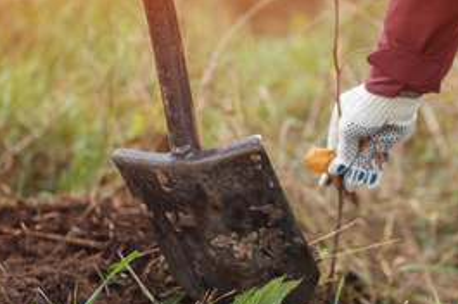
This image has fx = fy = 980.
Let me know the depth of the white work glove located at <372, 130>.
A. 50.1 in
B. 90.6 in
A. 50.1 in

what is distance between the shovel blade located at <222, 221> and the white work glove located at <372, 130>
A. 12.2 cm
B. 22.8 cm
B. 22.8 cm

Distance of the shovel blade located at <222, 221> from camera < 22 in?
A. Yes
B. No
B. No

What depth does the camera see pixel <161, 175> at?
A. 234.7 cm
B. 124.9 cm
B. 124.9 cm

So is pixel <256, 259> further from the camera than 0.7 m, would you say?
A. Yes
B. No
A. Yes

